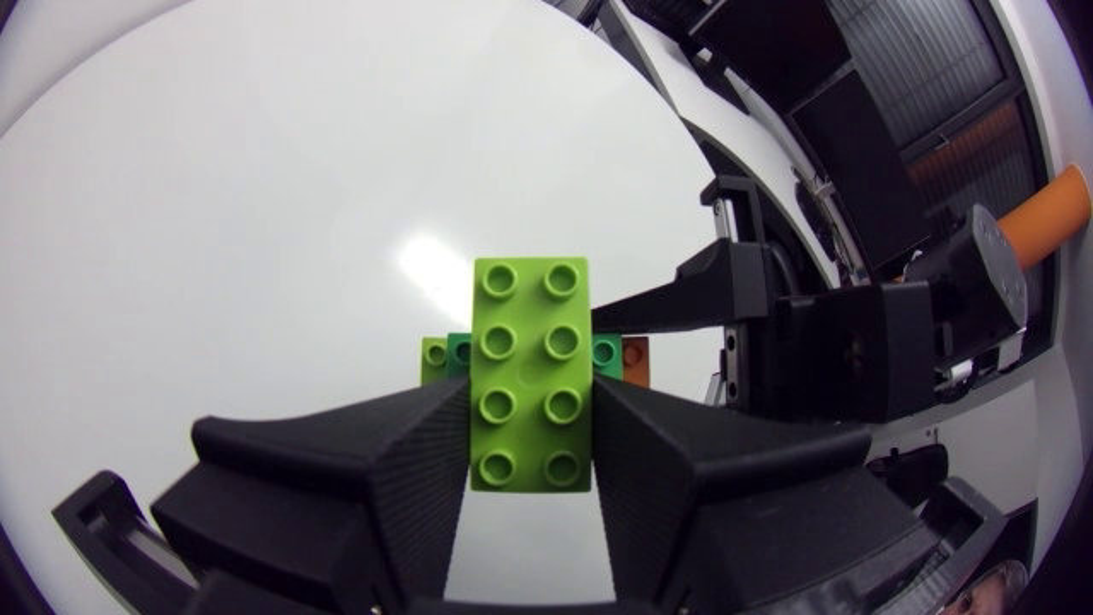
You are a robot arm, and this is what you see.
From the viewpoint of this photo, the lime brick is 9.5 cm away.
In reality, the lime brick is 3.0 cm wide.
